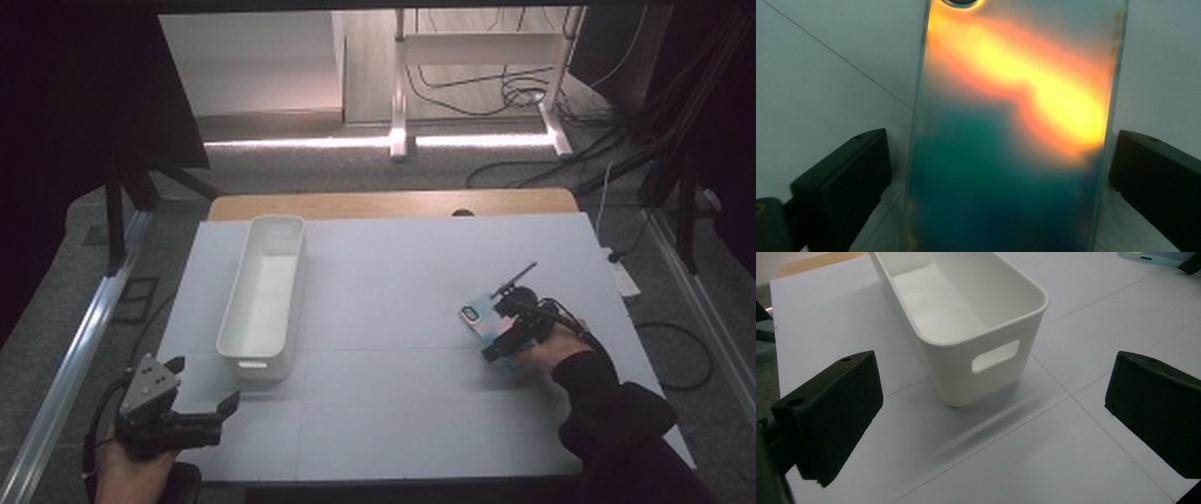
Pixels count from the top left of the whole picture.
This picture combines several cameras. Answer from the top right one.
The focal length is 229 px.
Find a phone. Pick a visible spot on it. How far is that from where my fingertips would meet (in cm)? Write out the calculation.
Where the fingertips would meet: pixel (995, 139), depth: about 11.2 cm
Phone: pixel (1013, 130), depth: about 9.2 cm
Ahead = object depth - fingertip depth = 9.2 - 11.2 = -2.0 cm
Right of the fingertips: about 0.6 cm
Down from the fingertips: about -0.5 cm
Straight-line distance = sqrt(ahead^2 + right^2 + down^2) = sqrt((-2.0)^2 + 0.6^2 + (-0.5)^2) = 2.1 cm
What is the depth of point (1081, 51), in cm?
9.1
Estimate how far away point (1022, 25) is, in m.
0.091
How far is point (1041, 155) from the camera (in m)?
0.092
